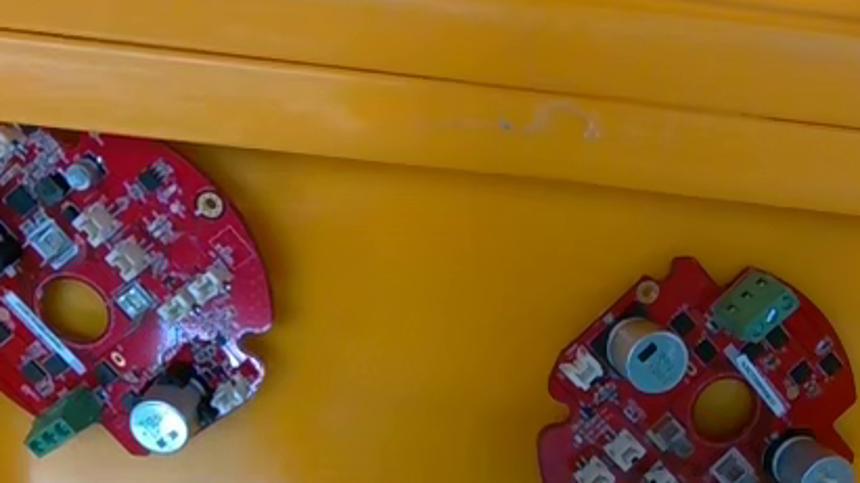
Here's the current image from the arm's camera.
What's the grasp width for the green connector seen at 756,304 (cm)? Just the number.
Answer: 1.7
